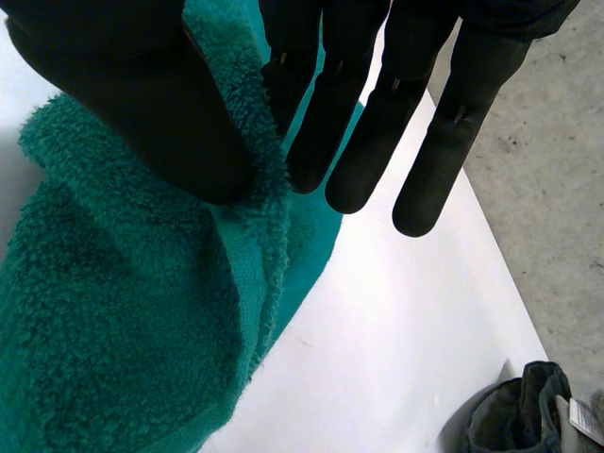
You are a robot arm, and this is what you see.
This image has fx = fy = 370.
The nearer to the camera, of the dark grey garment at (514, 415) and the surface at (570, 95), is the dark grey garment at (514, 415).
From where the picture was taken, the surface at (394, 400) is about 0.243 m away.
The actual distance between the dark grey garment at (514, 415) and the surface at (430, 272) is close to 0.134 m.
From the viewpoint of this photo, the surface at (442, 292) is 0.351 m away.
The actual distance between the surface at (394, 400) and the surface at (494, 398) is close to 0.142 m.
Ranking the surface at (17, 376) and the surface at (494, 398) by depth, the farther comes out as the surface at (494, 398).
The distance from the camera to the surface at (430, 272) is 0.349 m.
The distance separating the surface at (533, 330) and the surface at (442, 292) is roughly 0.314 m.
